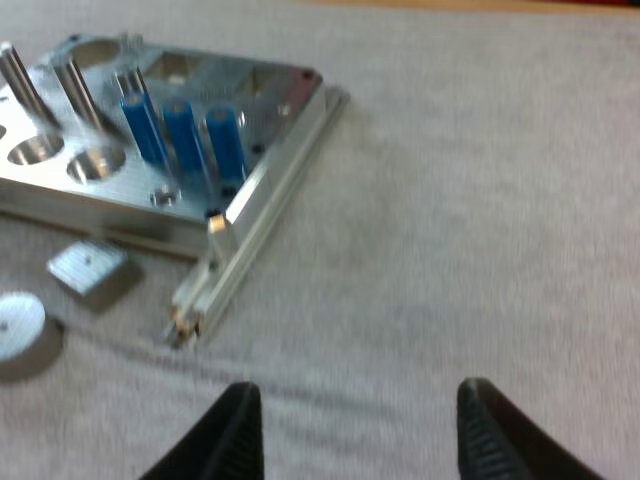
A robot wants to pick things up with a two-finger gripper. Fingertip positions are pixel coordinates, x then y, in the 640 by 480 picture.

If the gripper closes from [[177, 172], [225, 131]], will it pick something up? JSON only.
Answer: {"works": false, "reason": "blocked"}

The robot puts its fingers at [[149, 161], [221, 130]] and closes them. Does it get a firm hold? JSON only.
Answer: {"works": false, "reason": "blocked"}

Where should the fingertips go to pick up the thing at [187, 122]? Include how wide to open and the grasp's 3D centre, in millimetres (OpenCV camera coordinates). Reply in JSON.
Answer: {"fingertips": [[163, 166], [209, 125]], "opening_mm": 48, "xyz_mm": [-93, -70, 407]}

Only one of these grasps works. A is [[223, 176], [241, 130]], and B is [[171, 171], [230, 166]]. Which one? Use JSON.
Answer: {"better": "A", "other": "finger_hits_object"}

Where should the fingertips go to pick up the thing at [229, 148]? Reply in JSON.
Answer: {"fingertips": [[221, 178], [240, 128]]}

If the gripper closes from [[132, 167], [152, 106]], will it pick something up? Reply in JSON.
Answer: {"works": true}

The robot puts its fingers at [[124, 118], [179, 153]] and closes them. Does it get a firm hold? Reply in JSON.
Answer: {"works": false, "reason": "blocked"}

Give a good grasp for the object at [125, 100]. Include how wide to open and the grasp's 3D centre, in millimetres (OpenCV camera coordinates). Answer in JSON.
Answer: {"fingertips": [[124, 150], [173, 121]], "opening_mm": 40, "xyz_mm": [-120, -78, 415]}

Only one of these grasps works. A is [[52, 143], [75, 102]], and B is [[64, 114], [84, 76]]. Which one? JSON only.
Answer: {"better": "B", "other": "finger_hits_object"}

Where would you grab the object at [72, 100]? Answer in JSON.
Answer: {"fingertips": [[67, 112], [86, 78]]}

